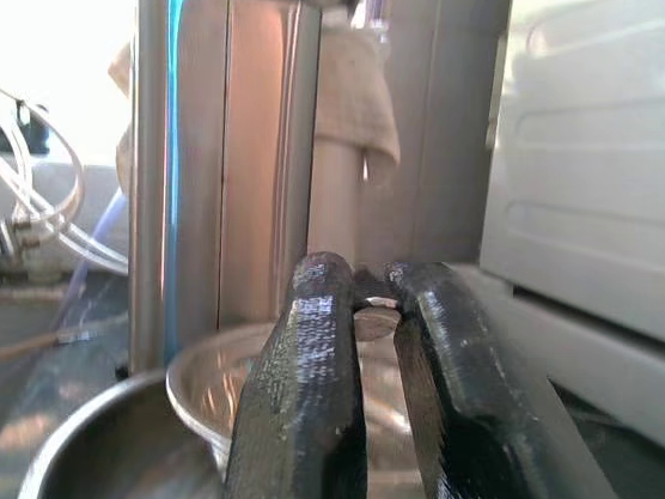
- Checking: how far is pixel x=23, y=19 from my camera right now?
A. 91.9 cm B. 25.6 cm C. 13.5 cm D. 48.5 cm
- D. 48.5 cm
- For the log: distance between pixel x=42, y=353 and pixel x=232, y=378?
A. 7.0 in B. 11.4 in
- A. 7.0 in
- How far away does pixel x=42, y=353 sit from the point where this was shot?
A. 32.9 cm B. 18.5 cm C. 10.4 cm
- A. 32.9 cm
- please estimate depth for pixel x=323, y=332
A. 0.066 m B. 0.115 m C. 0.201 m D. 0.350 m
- A. 0.066 m
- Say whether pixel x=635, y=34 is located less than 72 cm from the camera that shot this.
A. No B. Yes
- B. Yes
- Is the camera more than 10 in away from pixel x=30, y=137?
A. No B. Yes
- B. Yes
